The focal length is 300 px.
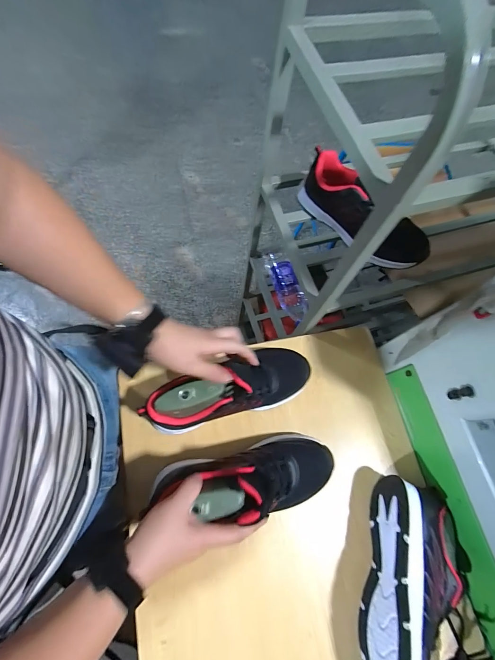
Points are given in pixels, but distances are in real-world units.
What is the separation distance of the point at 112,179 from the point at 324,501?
179.4cm

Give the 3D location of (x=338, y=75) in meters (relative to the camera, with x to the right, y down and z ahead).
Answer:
(0.104, -0.291, 0.346)

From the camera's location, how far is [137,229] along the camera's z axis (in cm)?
152.6

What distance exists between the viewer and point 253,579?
443mm

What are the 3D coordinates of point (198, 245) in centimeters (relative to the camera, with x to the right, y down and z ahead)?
(-24.4, -41.8, 150.8)

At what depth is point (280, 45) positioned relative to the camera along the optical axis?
38.5 centimetres

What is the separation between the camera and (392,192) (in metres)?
0.27

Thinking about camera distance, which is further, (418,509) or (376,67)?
(418,509)

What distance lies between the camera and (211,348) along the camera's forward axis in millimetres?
399

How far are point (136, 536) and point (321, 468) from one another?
10.67 inches

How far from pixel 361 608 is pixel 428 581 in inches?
4.66

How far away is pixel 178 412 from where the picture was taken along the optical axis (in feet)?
1.40

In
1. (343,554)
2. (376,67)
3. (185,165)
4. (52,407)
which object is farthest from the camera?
(185,165)

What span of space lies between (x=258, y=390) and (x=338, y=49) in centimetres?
48.2

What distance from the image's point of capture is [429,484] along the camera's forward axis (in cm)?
48.7

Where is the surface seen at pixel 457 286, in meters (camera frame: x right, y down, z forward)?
(0.447, -0.093, 0.644)

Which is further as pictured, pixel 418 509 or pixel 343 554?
pixel 343 554

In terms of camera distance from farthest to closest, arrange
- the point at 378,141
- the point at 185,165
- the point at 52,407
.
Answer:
the point at 185,165 > the point at 378,141 > the point at 52,407

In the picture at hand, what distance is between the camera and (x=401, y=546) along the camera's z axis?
1.326ft

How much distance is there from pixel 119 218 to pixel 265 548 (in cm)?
155.4

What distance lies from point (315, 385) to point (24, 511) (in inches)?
16.84

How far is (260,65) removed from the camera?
78.69 inches
